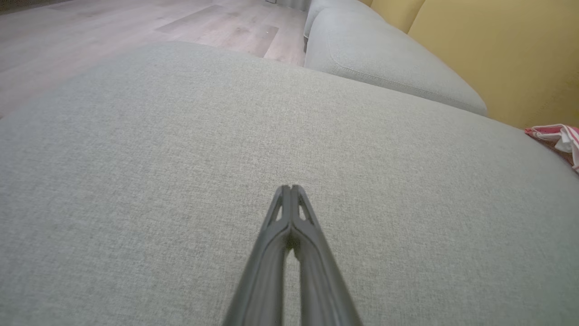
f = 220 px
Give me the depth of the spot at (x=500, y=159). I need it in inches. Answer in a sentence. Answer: The depth of the spot at (x=500, y=159) is 11.9 inches.
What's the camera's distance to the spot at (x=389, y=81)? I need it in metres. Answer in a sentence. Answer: The estimated depth of the spot at (x=389, y=81) from the camera is 0.628 metres.
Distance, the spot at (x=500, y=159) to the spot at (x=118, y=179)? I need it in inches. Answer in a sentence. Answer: The vector from the spot at (x=500, y=159) to the spot at (x=118, y=179) has a length of 17.9 inches.
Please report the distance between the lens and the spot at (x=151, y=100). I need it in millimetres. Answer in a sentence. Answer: The spot at (x=151, y=100) appears at a camera distance of 241 millimetres.
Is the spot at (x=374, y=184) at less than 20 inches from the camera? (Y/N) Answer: Y
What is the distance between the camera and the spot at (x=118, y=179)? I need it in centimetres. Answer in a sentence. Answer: Looking through the camera, the spot at (x=118, y=179) is about 16.8 centimetres away.
